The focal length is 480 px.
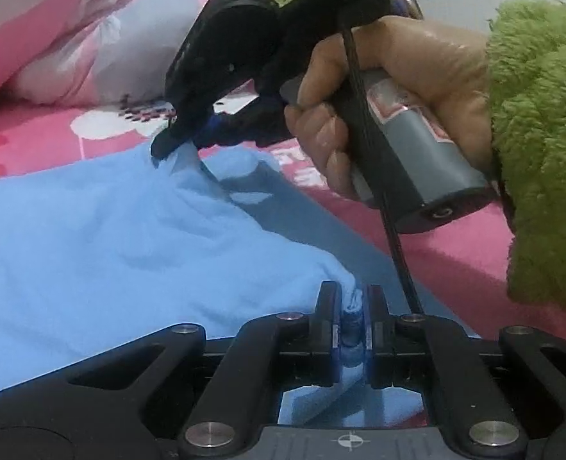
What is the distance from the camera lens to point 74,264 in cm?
23.8

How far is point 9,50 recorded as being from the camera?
0.480 meters

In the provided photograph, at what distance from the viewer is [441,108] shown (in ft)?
0.596

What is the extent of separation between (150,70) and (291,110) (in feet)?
1.219

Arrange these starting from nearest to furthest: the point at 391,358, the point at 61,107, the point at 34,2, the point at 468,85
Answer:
the point at 391,358
the point at 468,85
the point at 34,2
the point at 61,107

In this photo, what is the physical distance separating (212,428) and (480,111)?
15.2 centimetres

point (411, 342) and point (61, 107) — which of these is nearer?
point (411, 342)

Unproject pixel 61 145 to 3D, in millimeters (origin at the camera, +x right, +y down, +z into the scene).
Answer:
(-228, -80, 452)

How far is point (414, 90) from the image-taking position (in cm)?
18.5

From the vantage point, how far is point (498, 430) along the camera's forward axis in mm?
63

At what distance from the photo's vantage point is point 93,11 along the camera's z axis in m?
0.538

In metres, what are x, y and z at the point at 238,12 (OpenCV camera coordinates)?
(-0.023, -0.101, 0.211)

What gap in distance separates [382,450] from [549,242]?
0.127 meters

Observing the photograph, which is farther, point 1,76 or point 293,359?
point 1,76

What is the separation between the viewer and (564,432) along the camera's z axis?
0.059m

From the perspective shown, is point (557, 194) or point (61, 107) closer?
point (557, 194)

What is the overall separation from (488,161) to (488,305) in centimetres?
8.7

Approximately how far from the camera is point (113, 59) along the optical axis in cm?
51.9

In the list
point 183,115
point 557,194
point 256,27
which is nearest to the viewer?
point 557,194

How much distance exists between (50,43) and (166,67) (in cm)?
15.8

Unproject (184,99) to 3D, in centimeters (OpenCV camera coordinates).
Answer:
(-5.8, -7.4, 27.0)

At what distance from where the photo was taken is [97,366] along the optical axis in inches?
3.41

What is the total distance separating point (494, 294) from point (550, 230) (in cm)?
8.3
